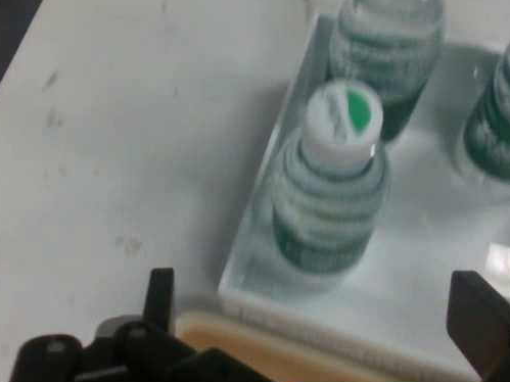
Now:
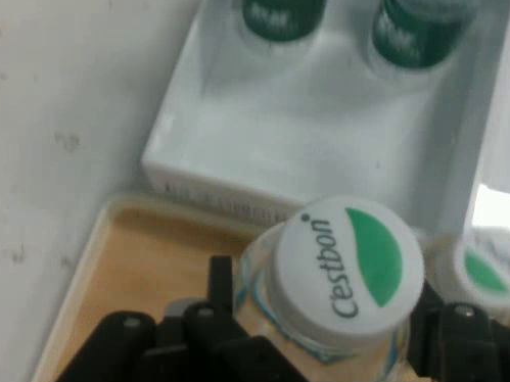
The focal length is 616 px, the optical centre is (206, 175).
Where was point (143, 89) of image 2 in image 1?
[210, 189]
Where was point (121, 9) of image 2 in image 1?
[186, 103]
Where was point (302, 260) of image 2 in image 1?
out of view
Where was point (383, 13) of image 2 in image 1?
[483, 122]
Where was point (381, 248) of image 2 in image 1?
out of view
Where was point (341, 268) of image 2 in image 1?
out of view
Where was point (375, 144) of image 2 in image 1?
[468, 261]
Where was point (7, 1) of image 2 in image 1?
[68, 92]
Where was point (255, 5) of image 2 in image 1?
hidden
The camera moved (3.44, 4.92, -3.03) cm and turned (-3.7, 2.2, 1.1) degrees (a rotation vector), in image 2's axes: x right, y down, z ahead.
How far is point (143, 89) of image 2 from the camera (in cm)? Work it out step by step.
Match in image 1: (210, 189)
Lens distortion: small
Corrected for the turn = (210, 189) rotated by (3.7, -2.2, -1.1) degrees = (186, 149)
Shift in y = 149 − 89 = 60 px
Pixels from centre = 149 − 175 = -26 px
Depth = (focal length × move down − pixels from centre × move ahead) / shift = (616 × 4.92 − (-26) × (-3.03)) / 60 = (3030.72 − 78.78) / 60 = 2951.94 / 60 = 49.2 cm
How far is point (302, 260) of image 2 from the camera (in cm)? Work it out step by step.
Match in image 1: out of view, so can't triangulate
Depth by eye ≈ 13.7 cm
